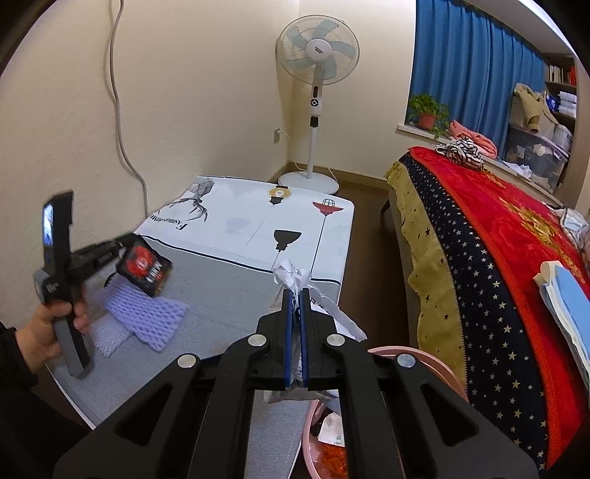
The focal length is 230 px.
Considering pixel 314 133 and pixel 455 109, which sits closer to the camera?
pixel 314 133

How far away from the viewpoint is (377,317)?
2.379 feet

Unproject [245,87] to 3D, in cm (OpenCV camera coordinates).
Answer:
(-20.3, -63.1, 75.1)

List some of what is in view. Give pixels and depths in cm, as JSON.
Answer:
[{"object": "pink bin", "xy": [435, 362], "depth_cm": 25.6}, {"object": "table", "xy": [229, 291], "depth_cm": 33.7}, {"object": "dark snack wrapper", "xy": [145, 271], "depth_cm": 28.9}, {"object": "purple foam netting", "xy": [147, 317], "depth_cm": 26.1}, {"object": "bed", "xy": [479, 235], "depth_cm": 31.5}]

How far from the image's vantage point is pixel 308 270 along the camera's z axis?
0.382 m

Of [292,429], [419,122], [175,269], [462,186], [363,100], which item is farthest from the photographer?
[419,122]

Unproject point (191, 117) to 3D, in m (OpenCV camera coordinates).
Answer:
(-0.298, -0.361, 0.535)

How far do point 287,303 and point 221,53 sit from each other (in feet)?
2.664

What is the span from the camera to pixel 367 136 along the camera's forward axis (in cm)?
135.1

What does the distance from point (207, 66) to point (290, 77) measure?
897 mm

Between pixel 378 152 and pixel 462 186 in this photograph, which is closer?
pixel 462 186

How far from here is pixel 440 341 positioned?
0.326 metres

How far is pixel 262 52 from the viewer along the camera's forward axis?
0.762 meters

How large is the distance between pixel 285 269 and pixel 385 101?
1510 mm

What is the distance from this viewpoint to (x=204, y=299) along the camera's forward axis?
31.9 centimetres

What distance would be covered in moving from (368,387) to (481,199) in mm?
601

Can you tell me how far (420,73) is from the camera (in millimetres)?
1365

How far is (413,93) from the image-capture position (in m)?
1.432
